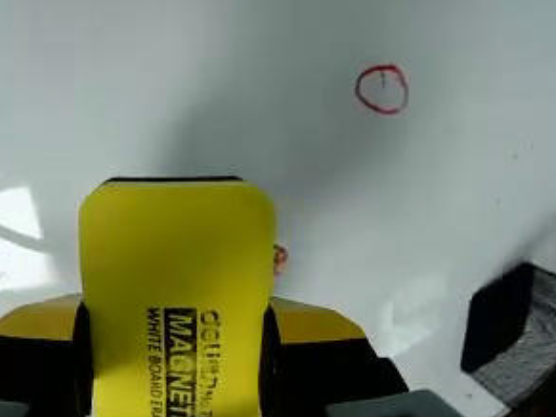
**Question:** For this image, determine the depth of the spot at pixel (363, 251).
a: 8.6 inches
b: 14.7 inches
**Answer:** a

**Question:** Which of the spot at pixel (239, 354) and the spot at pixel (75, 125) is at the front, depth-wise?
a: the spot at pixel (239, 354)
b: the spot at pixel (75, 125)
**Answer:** a

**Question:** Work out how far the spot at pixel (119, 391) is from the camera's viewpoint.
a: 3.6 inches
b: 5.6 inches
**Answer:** a

